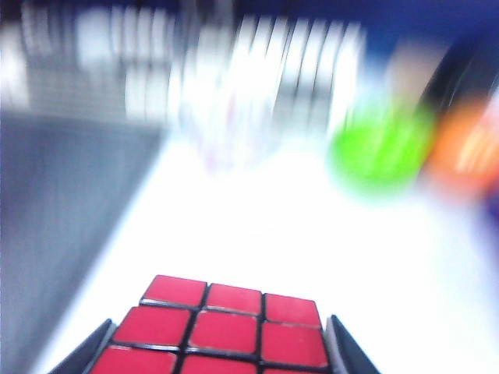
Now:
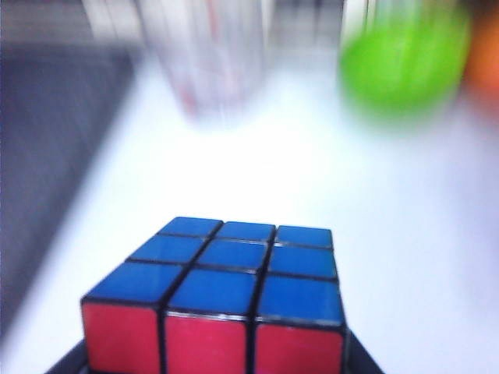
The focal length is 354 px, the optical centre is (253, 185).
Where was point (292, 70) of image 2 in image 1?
[289, 147]
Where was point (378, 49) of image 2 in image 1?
[360, 138]
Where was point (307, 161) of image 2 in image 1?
[301, 220]
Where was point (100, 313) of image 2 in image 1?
moved
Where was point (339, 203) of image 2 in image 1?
[327, 257]
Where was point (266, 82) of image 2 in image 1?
[267, 155]
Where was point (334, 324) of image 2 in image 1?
on the gripper
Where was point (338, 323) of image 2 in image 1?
on the gripper
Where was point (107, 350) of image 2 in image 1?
on the gripper
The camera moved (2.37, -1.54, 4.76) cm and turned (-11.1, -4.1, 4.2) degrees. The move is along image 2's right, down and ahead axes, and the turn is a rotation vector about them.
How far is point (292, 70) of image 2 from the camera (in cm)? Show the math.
Match in image 1: (289, 147)
Lens distortion: small
Corrected for the turn = (289, 147) rotated by (11.1, 4.1, -4.2) degrees = (311, 71)
Parallax in x = 311 − 292 = 19 px
Pixels from centre = 311 − 253 = 58 px
Depth = (focal length × move right − pixels from centre × move ahead) / parallax = (354 × 2.37 − 58 × 4.76) / 19 = (838.98 − 276.08) / 19 = 562.9 / 19 = 29.6 cm
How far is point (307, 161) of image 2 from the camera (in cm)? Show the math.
Match in image 1: (301, 220)
Lens distortion: small
Corrected for the turn = (301, 220) rotated by (11.1, 4.1, -4.2) degrees = (327, 147)
Parallax in x = 327 − 307 = 20 px
Pixels from centre = 327 − 253 = 74 px
Depth = (focal length × move right − pixels from centre × move ahead) / parallax = (354 × 2.37 − 74 × 4.76) / 20 = (838.98 − 352.24) / 20 = 486.74 / 20 = 24.3 cm
